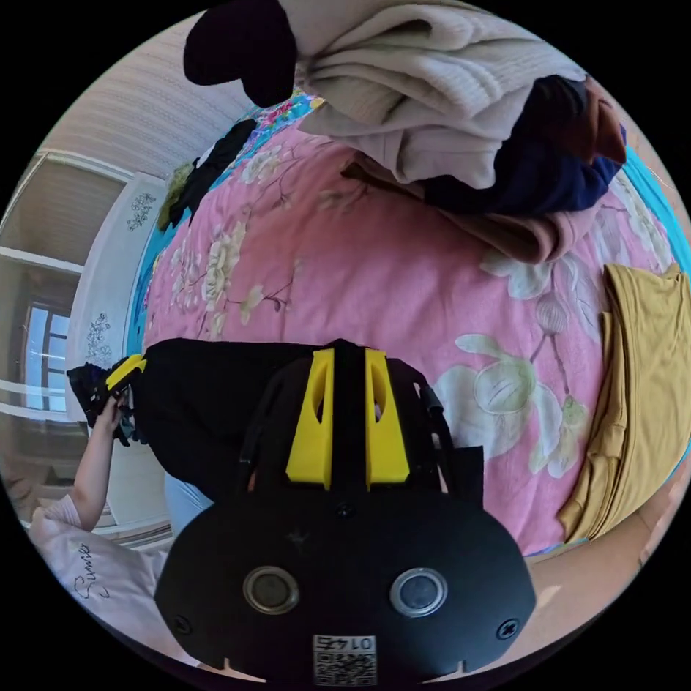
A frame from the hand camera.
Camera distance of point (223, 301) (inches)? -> That's 13.3 inches.
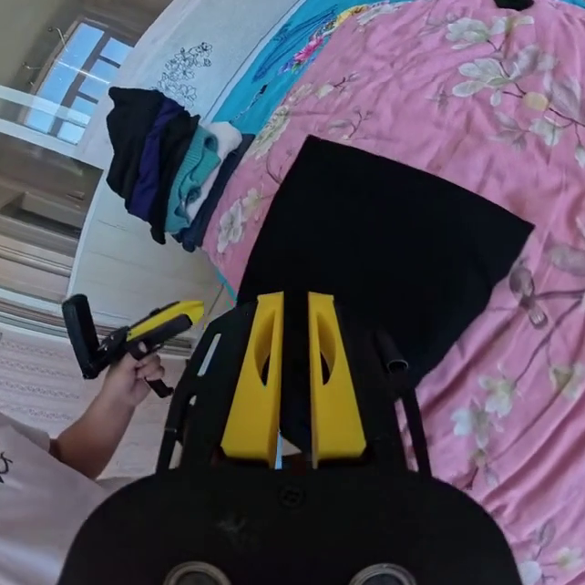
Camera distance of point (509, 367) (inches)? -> That's 6.9 inches.
